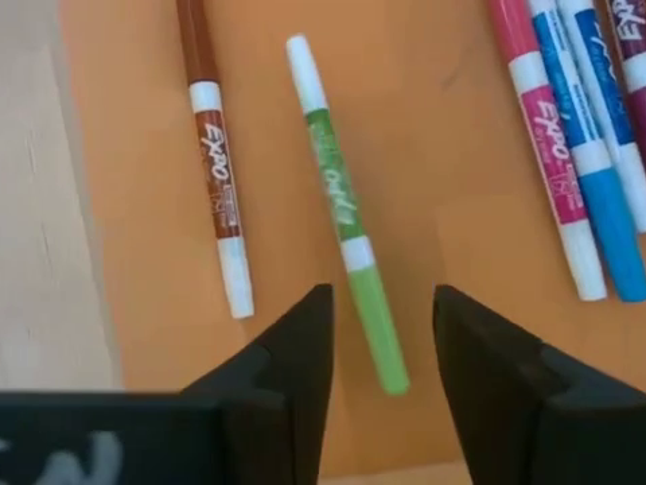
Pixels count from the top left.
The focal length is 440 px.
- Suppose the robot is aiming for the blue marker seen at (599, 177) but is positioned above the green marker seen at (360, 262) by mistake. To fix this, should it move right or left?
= right
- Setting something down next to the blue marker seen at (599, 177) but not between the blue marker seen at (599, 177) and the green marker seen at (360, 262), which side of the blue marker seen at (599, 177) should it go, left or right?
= right
